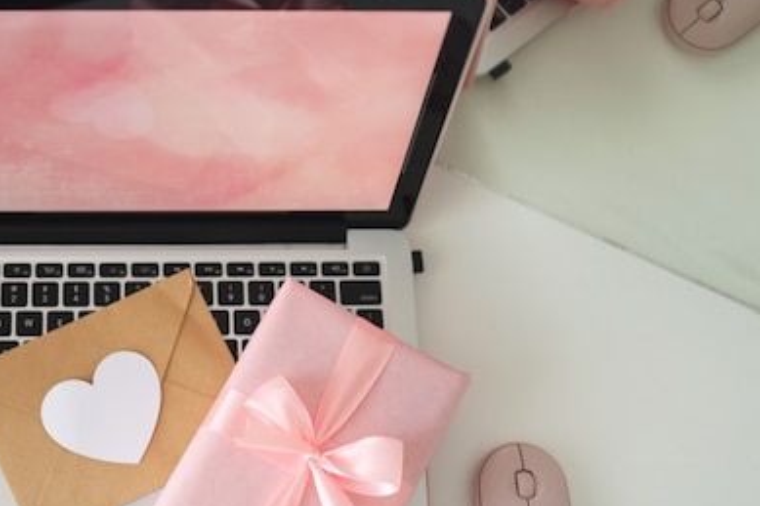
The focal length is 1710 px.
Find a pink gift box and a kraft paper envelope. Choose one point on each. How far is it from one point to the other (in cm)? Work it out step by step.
Pink gift box: at (305, 465), depth: about 92.1 cm
Kraft paper envelope: at (79, 358), depth: about 99.5 cm
Gap across the image: about 13.7 cm
Depth gap = 99.5 - 92.1 = 7.4 cm
Total distance = sqrt(gap across the image^2 + depth gap^2) = sqrt(13.7^2 + 7.4^2) = 15.6 cm
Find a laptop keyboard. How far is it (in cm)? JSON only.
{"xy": [90, 286], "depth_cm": 100.8}
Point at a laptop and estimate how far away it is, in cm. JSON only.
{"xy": [135, 202], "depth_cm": 99.8}
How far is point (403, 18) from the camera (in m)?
0.85
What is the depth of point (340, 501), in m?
0.91
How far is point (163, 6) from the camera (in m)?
0.84
